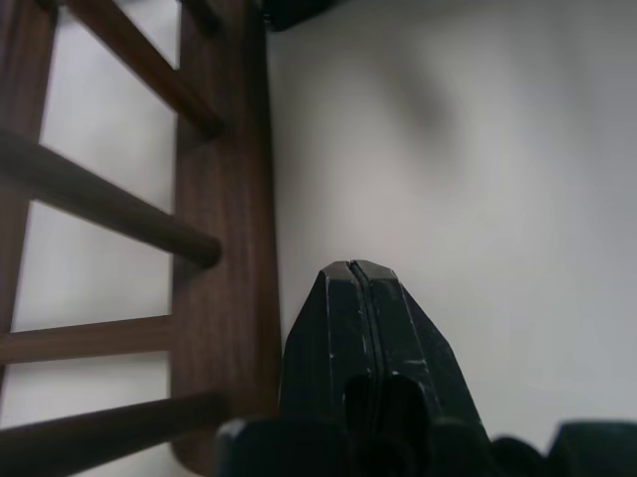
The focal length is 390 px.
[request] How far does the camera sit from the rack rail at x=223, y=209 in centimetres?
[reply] 11.7 centimetres
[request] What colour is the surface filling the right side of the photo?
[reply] It is a pale grey or off-white.
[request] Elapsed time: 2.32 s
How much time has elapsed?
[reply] The elapsed time is 2.32 s.
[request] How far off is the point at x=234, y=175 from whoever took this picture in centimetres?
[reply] 12.1 centimetres
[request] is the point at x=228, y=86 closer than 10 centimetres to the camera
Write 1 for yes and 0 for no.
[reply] 0
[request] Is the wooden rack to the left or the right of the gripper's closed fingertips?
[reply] To the left
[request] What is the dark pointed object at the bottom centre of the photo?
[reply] It is the robot gripper, with its two fingers closed together.
